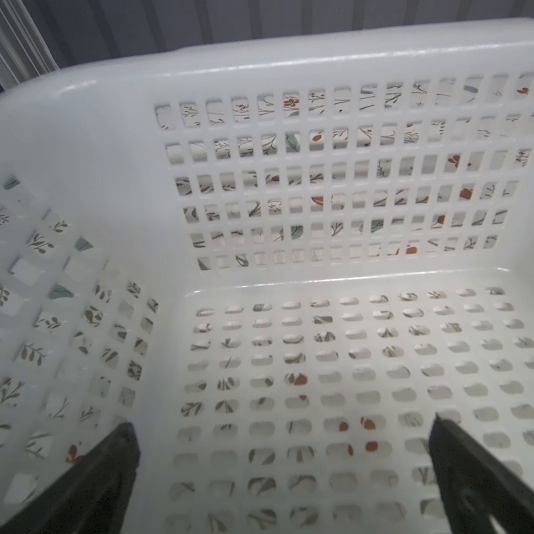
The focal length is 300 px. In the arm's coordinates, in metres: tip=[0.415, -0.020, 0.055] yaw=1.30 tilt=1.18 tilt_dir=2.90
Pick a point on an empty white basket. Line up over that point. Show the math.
Empty white basket: at (319, 50)
Spot straight below the gripper: (291, 474)
Offset right in the picture ≈ 0.021 m
Offset up in the picture ≈ 0.130 m
Picture right, in the arm's axes = (cos(yaw), sin(yaw)) = (cos(1.30), sin(1.30)) = (0.267, 0.964)
Picture up, in the arm's axes = (-sin(yaw), cos(yaw)) = (-0.964, 0.267)
Move = offset right × picture right + offset up × picture up = 0.021 × (0.267, 0.964) + 0.130 × (-0.964, 0.267) = (-0.120, 0.055) m
Goal = tip + move = (0.415, -0.020) + (-0.120, 0.055) = (0.295, 0.035) m
Length of the move = √((-0.120)² + 0.055²) = 0.132 m
Lined up already (within 0.02 m)? 0.132 ≥ 0.02, so no
